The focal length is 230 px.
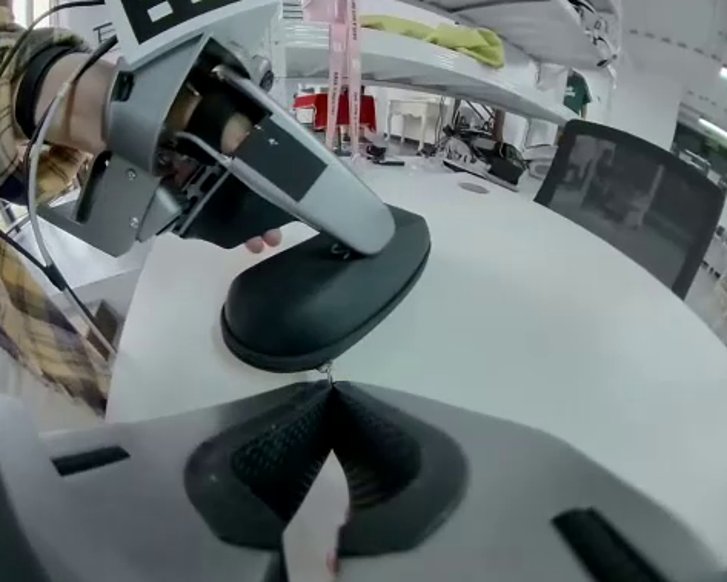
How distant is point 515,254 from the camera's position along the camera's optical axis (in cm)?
24.3

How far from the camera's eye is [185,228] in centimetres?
12.5

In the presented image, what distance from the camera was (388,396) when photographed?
0.097 meters

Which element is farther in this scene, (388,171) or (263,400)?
(388,171)

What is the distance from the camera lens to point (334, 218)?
0.096 metres

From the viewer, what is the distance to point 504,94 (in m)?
0.559

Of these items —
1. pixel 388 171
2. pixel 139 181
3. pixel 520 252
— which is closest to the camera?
pixel 139 181

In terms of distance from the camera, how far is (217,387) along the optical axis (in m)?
0.110

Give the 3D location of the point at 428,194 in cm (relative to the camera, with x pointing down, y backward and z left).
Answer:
(-15.7, -35.8, -10.9)

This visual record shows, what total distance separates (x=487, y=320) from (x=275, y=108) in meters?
0.188

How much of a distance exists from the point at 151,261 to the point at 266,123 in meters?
0.212

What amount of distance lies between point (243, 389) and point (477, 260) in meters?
0.232

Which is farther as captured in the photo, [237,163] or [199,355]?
[199,355]

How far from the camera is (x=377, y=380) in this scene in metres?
0.132

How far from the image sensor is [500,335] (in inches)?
6.33

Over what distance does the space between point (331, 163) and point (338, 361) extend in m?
0.109

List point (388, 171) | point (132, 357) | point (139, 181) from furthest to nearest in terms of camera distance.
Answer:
point (388, 171) → point (132, 357) → point (139, 181)

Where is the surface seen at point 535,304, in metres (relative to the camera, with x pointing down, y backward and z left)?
(0.015, -0.186, -0.153)

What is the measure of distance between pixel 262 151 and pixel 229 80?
32 millimetres

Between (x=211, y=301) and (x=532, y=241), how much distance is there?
0.362m

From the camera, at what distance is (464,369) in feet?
0.461

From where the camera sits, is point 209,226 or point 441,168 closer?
point 209,226

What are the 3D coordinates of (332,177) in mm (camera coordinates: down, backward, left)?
(-45, -84, 11)
